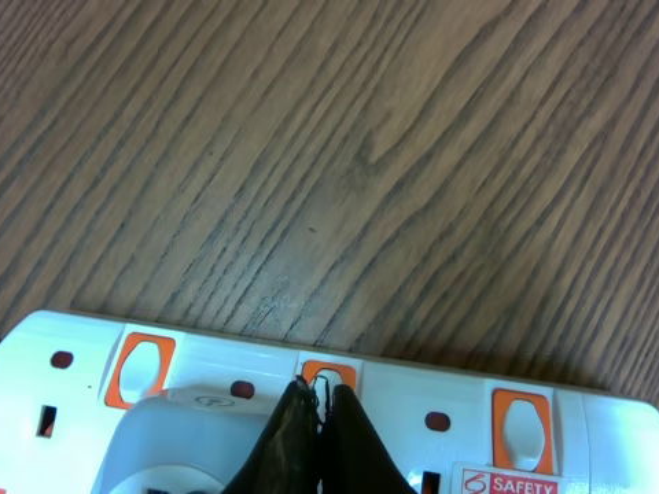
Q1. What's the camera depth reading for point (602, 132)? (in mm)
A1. 161

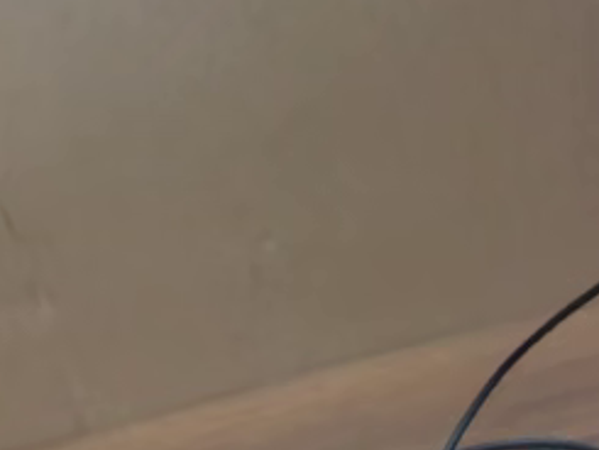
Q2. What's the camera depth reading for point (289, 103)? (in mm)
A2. 618

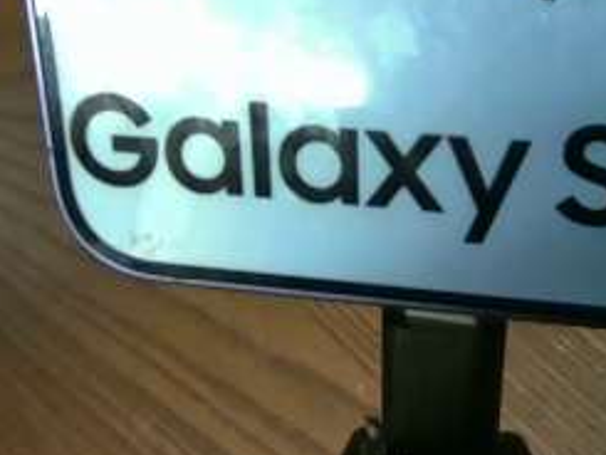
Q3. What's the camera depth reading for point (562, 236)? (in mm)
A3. 66

